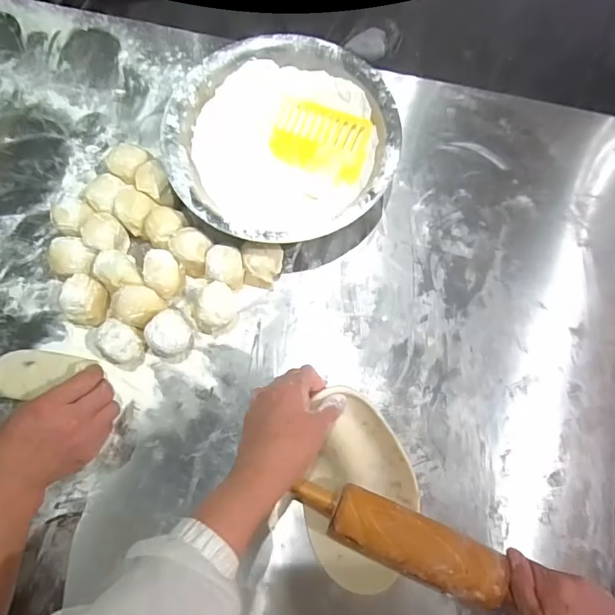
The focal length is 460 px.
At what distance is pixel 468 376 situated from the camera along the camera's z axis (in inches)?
21.76

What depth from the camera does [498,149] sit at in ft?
2.10

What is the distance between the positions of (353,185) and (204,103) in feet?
0.72

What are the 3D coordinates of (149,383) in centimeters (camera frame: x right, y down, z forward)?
(-18.9, 9.1, 54.9)

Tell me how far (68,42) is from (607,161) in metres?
0.81

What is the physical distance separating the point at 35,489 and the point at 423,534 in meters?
0.38

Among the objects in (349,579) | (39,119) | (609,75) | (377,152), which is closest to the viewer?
(349,579)

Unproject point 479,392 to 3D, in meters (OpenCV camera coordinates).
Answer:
(0.206, 0.102, 0.548)

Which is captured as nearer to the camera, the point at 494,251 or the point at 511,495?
the point at 511,495

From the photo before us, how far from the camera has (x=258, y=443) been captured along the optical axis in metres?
0.40

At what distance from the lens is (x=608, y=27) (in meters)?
1.64

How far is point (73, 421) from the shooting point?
46.5 cm

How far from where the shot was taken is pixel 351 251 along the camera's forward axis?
59.5 centimetres

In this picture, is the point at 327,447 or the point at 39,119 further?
the point at 39,119

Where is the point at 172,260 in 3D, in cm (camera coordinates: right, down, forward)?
(-16.1, -5.6, 54.5)

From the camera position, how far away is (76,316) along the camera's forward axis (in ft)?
1.76

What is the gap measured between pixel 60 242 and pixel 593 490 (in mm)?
680

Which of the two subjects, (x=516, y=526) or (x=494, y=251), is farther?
(x=494, y=251)

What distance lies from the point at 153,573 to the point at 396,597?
0.30 metres

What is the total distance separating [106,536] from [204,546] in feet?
0.78

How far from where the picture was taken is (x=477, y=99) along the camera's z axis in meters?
0.66

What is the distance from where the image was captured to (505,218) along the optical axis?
24.02 inches

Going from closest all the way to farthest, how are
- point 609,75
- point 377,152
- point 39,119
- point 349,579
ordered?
point 349,579 → point 377,152 → point 39,119 → point 609,75
